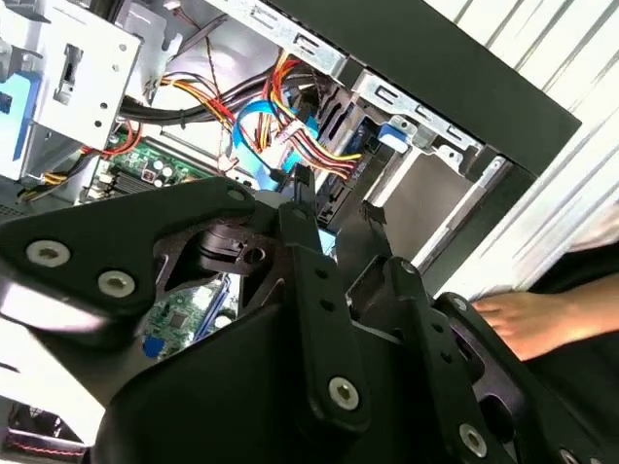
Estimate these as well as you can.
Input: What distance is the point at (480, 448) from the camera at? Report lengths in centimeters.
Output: 6.7 cm
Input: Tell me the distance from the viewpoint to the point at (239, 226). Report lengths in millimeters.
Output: 108 mm
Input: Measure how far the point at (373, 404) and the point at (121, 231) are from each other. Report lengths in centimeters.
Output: 6.0 cm
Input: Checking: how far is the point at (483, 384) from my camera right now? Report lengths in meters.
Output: 0.099 m
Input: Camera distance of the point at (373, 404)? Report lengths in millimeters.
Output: 74 mm
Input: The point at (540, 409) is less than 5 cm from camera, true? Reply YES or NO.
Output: NO
